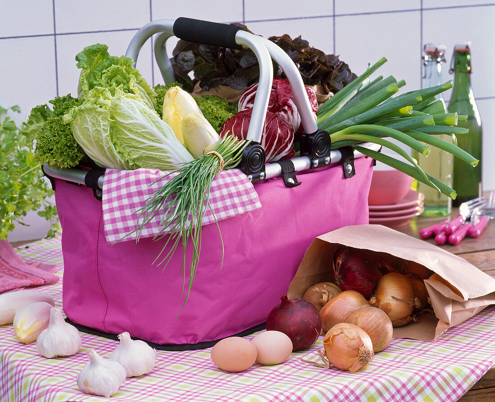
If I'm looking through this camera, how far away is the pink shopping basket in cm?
That's 106.8 cm.

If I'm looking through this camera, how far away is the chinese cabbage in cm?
That's 105.6 cm.

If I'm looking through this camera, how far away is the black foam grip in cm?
That's 114.5 cm.

